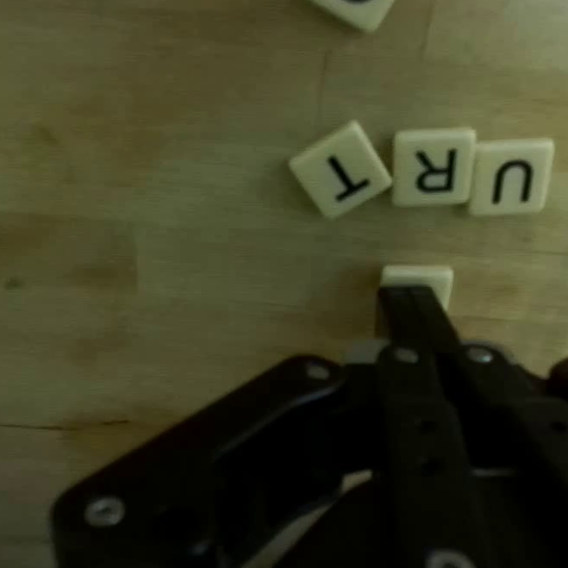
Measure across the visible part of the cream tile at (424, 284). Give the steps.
Physical size ≈ 2.1 cm
Endpoints: (381, 275), (453, 290)
Size in the image = sqrt((453 - 381)^2 + (290 - 275)^2) = 74 px
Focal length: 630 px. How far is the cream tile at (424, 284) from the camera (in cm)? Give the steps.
Distance = focal length * physical size / size in the image = 630 * 2.1 / 74 = 17.9 cm
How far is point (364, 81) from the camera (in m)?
0.14
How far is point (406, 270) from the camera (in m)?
0.17
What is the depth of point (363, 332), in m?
0.18
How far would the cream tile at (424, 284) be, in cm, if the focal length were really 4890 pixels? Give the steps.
Distance = focal length * physical size / size in the image = 4890 * 2.1 / 74 = 138.8 cm
